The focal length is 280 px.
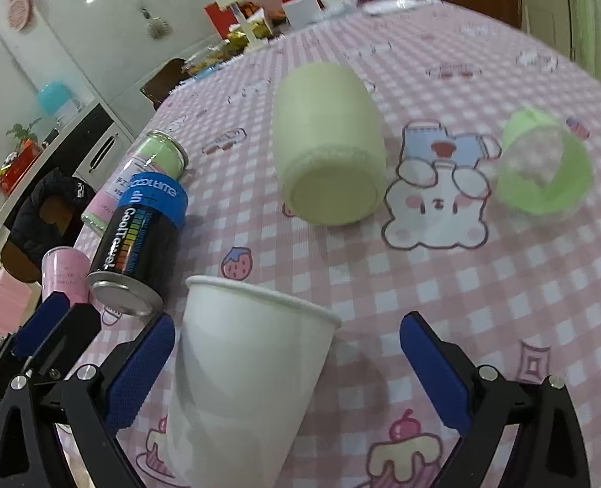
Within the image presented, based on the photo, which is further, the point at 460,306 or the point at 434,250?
the point at 434,250

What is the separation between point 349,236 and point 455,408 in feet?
0.410

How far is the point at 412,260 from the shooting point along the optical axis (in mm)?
151

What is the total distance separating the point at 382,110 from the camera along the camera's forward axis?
243 mm

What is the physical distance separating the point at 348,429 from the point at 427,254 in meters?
0.103

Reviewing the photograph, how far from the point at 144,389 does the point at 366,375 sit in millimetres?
99

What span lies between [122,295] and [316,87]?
191 millimetres

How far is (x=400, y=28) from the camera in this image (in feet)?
1.260

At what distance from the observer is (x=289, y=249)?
0.619 feet

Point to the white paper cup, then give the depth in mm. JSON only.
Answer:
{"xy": [242, 390], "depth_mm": 88}

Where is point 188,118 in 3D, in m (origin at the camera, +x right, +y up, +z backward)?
(-0.200, 0.226, -0.445)

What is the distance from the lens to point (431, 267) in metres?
0.144

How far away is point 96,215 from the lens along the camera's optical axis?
224 mm

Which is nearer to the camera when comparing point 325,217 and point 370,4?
point 325,217

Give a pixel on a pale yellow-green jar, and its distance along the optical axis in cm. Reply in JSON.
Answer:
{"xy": [329, 157], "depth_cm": 13.3}

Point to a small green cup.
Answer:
(543, 166)

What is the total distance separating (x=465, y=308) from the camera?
12.4cm

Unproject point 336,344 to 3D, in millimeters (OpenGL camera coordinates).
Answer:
(19, -53, -140)

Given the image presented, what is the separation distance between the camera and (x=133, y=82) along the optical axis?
105.8 centimetres

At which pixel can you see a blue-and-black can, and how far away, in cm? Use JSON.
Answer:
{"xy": [137, 235], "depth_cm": 17.8}

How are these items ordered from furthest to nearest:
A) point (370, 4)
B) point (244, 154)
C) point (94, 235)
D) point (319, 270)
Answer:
point (370, 4), point (94, 235), point (244, 154), point (319, 270)
